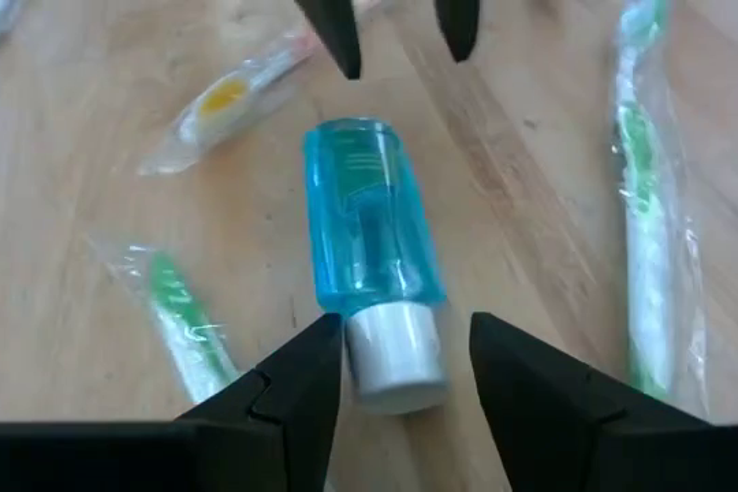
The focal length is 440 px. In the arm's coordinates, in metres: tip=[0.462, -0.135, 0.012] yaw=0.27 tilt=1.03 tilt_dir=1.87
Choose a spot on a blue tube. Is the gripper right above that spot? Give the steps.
Blue tube: pixel (369, 246)
Spot straight below the gripper: (403, 327)
Gap right in the picture ≈ -0.008 m
Gap up in the picture ≈ 0.019 m
Picture right, in the arm's axes = (cos(yaw), sin(yaw)) = (cos(0.27), sin(0.27)) = (0.964, 0.267)
Picture up, in the arm's axes = (-sin(yaw), cos(yaw)) = (-0.267, 0.964)
Move = gap right × picture right + gap up × picture up = -0.008 × (0.964, 0.267) + 0.019 × (-0.267, 0.964) = (-0.013, 0.016) m
Goal = tip + move = (0.462, -0.135) + (-0.013, 0.016) = (0.449, -0.119) m
Distance to move = √((-0.013)² + 0.016²) = 0.021 m
Lined up (within 0.02 m)? 0.021 ≥ 0.02, so no
